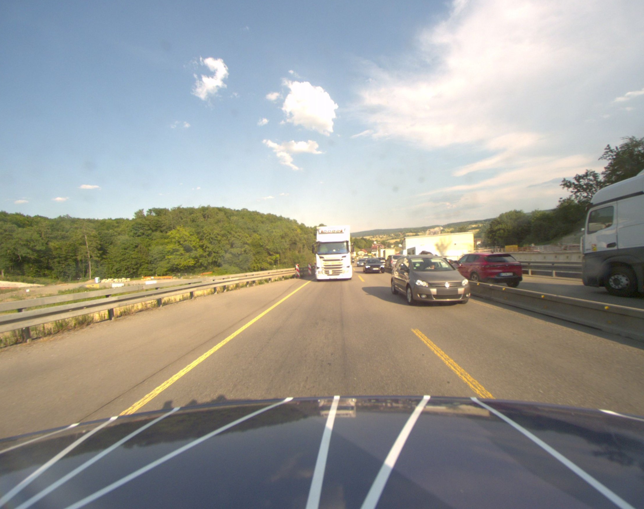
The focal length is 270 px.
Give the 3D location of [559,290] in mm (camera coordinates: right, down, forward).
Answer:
(9850, 1471, 10438)

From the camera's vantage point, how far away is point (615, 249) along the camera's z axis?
795 cm

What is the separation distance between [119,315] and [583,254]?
15918 millimetres

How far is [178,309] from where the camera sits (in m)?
9.92

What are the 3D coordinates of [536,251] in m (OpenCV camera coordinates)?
(49.47, -0.68, 58.45)

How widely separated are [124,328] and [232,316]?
2677mm

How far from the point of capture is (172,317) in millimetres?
8469

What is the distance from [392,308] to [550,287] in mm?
8450

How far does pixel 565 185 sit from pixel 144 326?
106609 mm

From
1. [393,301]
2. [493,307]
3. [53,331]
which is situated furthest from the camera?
[393,301]

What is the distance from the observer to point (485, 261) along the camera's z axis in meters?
10.8

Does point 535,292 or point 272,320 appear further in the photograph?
point 535,292

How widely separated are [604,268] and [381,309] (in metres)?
7.73

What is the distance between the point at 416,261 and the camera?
32.3ft

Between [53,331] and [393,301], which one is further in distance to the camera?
[393,301]

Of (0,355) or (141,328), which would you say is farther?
(141,328)

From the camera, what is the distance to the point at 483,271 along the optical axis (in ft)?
35.0

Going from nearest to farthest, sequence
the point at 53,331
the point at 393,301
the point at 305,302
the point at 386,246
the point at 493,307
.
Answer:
the point at 53,331 → the point at 493,307 → the point at 393,301 → the point at 305,302 → the point at 386,246

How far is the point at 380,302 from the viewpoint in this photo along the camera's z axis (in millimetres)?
9481

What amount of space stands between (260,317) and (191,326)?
1.78 metres

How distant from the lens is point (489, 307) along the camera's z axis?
7.89 meters

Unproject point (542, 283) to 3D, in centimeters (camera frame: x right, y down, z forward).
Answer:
(1106, 145, 1266)

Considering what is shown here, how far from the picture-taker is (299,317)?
301 inches
